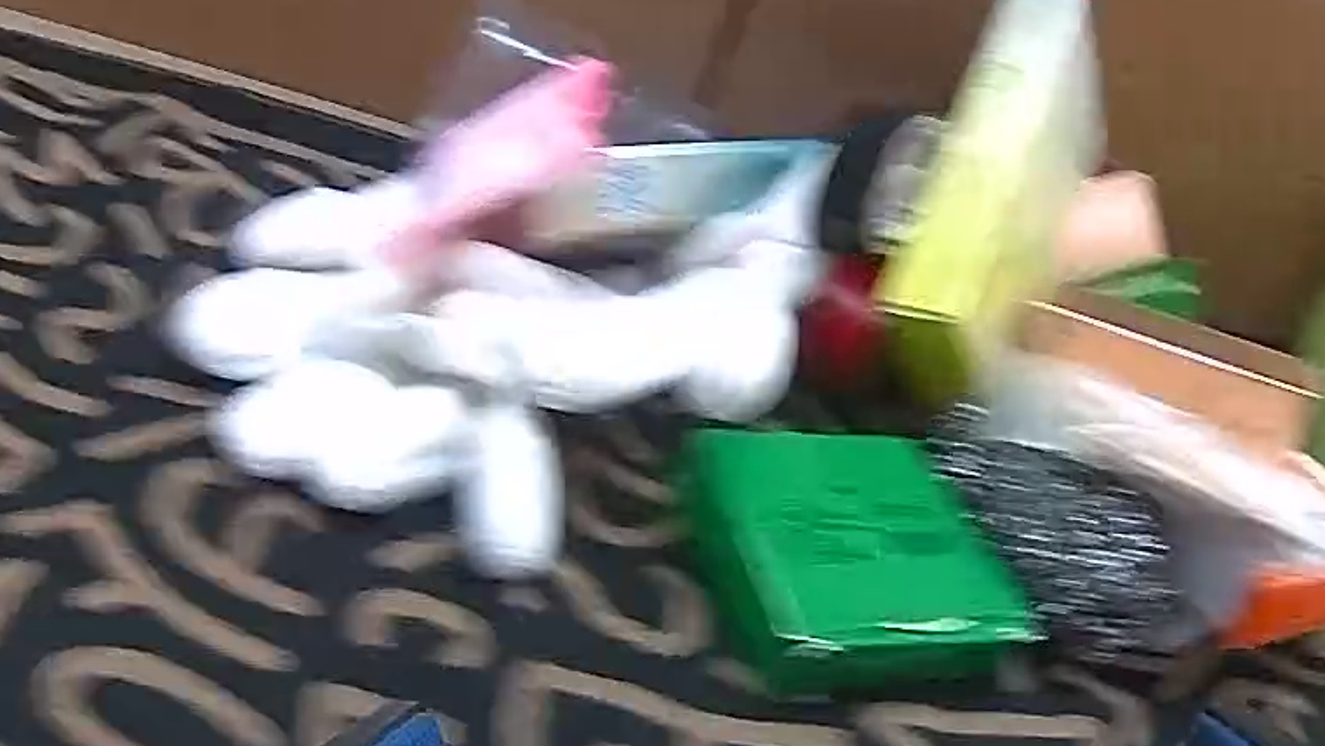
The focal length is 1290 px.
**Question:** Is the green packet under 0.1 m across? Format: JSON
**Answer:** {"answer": true}

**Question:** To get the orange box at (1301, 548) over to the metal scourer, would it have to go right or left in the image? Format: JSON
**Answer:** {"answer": "left"}

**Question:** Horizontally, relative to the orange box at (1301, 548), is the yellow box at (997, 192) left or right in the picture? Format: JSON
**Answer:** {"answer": "left"}

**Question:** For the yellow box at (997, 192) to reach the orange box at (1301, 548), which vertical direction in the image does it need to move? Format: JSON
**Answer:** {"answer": "down"}

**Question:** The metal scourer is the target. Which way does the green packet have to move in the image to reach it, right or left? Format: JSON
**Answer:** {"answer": "right"}

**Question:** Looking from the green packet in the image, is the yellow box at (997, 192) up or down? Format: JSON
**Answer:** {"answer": "up"}

